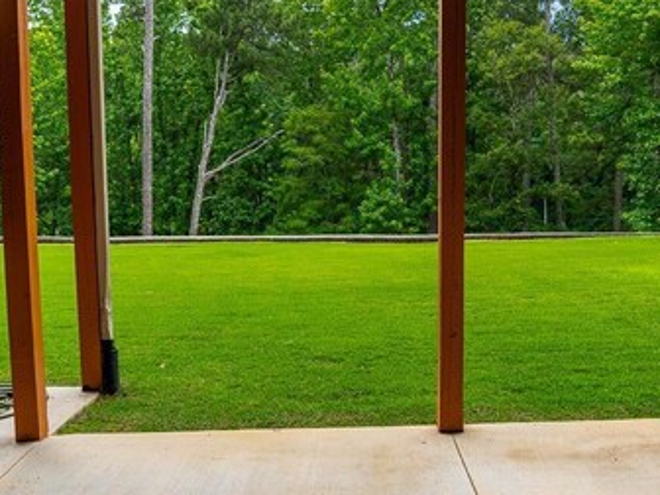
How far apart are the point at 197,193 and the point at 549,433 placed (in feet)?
57.7

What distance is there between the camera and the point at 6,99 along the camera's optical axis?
109 inches

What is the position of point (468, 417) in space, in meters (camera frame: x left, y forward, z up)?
(-0.64, 3.13, -0.77)

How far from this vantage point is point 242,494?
2.46m

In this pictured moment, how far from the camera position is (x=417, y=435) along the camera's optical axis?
2.89 meters

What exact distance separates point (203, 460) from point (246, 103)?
1779 centimetres

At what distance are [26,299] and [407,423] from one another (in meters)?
1.68

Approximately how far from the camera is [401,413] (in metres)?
3.22

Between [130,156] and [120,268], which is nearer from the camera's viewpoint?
[120,268]

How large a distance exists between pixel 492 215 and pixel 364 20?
20.7ft

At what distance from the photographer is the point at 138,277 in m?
7.67

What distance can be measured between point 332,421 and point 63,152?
725 inches

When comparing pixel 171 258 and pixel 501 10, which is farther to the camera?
pixel 501 10

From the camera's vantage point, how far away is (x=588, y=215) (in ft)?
61.9

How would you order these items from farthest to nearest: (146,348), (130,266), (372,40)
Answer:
(372,40) → (130,266) → (146,348)

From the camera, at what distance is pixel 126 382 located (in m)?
3.86

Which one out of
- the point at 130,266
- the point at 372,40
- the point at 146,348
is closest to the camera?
the point at 146,348

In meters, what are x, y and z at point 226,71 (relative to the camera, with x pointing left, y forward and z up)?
(2.85, 19.12, 4.96)

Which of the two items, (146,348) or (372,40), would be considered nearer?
(146,348)

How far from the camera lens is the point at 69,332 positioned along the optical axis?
5.05m

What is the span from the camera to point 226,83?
762 inches

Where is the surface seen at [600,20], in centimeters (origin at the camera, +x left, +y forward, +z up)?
(-657, 1553, 552)

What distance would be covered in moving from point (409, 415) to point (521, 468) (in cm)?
74
